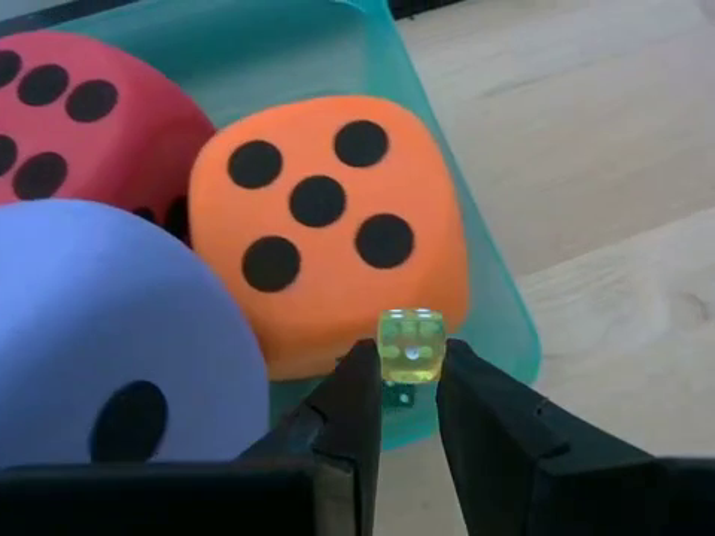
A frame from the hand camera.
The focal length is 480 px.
Can you tell whether the tiny yellow-green translucent die @ (410,341) is broader than 3cm? Answer yes or no. Answer: no
Depth comparison between the tiny yellow-green translucent die @ (410,341) and the orange die @ (328,216): which is farther? Answer: the orange die
Give the depth of the red die @ (17,127) relative to the camera. Answer: approx. 14.6cm
